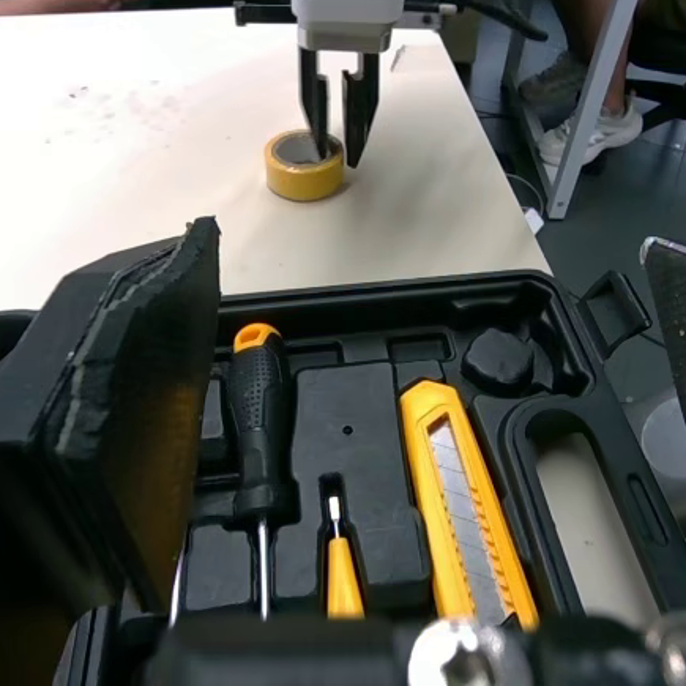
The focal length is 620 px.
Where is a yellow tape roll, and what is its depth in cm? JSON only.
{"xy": [295, 177], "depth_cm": 37.2}
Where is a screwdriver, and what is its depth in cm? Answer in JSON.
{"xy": [260, 395], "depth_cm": 24.8}
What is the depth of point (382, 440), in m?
0.240
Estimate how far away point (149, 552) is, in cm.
6.6
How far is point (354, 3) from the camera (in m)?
0.248
